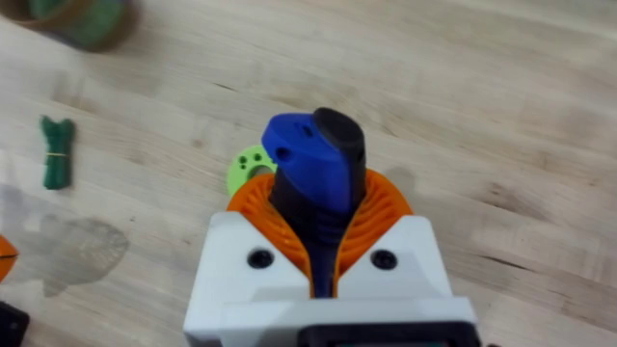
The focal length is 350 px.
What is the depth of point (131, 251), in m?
0.471
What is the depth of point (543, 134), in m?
0.413
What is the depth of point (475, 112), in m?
0.428
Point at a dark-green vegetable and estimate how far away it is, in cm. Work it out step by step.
Position in the image: (56, 152)
Endpoints: (57, 121), (57, 189)
Size in the image = 189 - 121 = 68 px
Actual size ≈ 9.5 cm
Depth = focal length · actual size / size in the image = 350 · 9.5 / 68 = 48.9 cm
